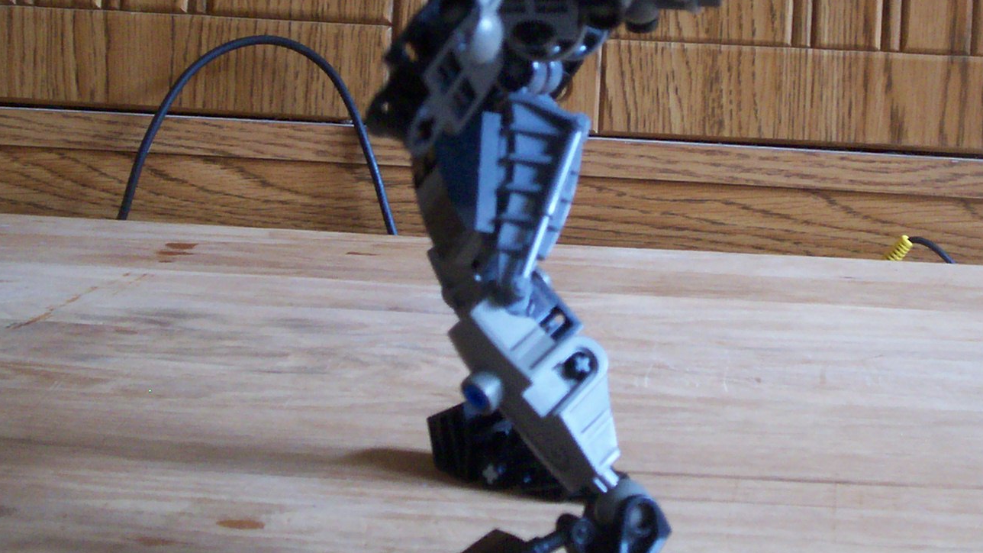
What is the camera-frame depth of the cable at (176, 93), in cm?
89.0
